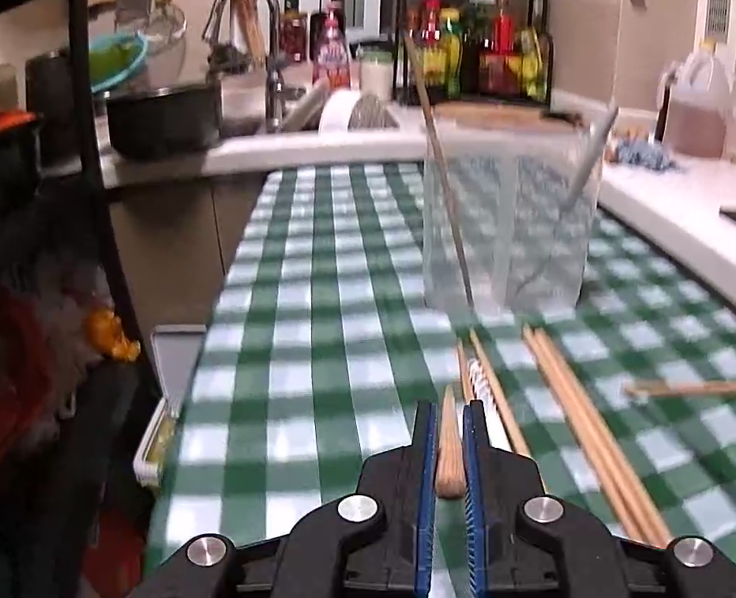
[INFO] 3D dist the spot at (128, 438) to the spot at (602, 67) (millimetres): 1244
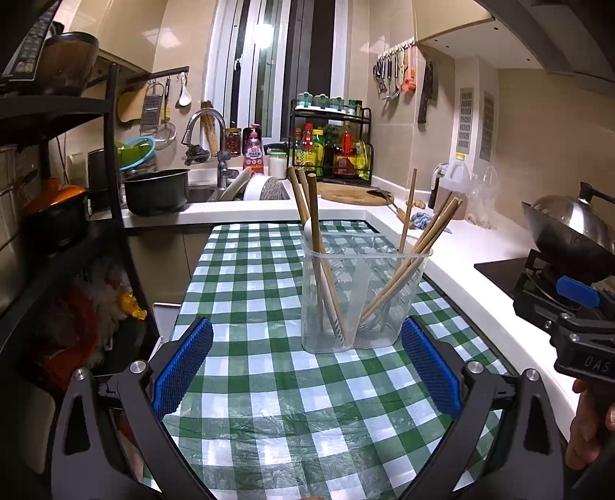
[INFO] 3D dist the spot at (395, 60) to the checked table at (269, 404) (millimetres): 1217
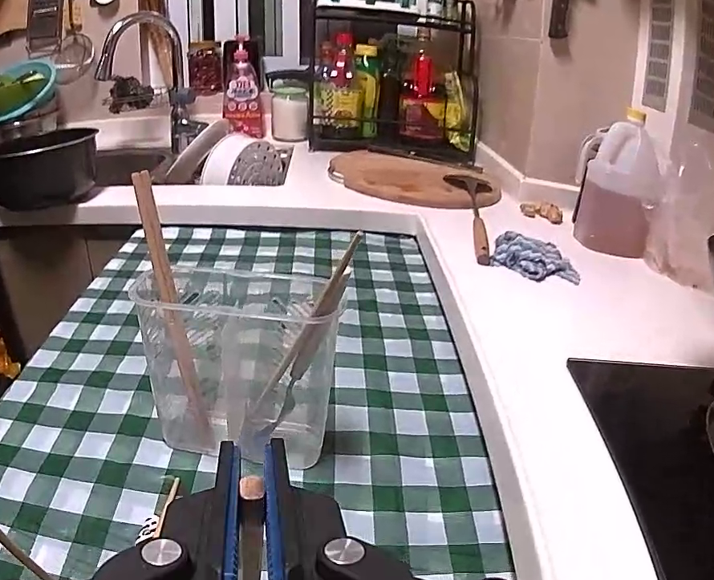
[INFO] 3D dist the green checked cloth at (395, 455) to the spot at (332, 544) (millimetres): 361
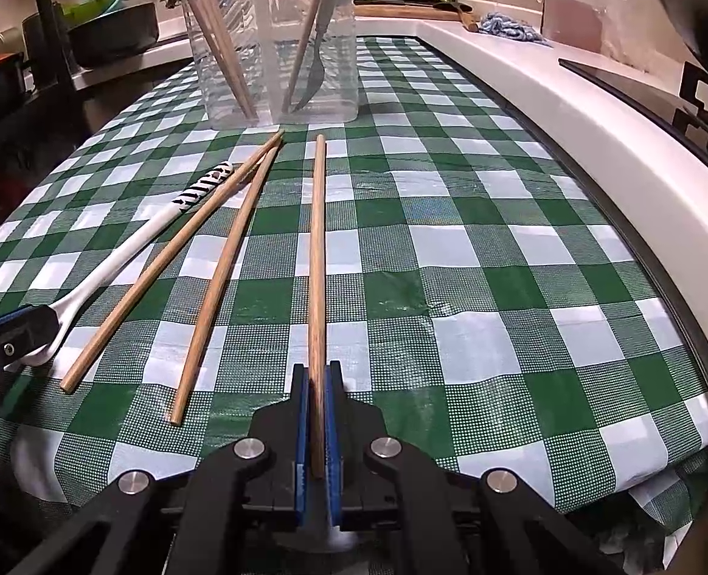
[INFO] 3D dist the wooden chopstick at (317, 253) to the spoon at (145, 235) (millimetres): 103
